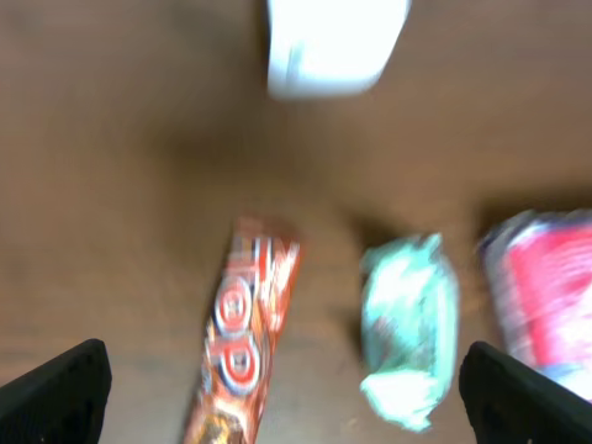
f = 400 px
Seen from the wrist camera, is moving the teal packet at [410, 308] toward the red candy bar at [246, 324] a move to the right or to the left? Answer: Left
Picture the gripper moving 3 inches forward the way it points: would its fingertips end up short of the teal packet at [410, 308]? Answer: Yes
Moving 10 inches along the pointing direction, do the gripper's fingertips undershoot the red candy bar at [246, 324]? Answer: No
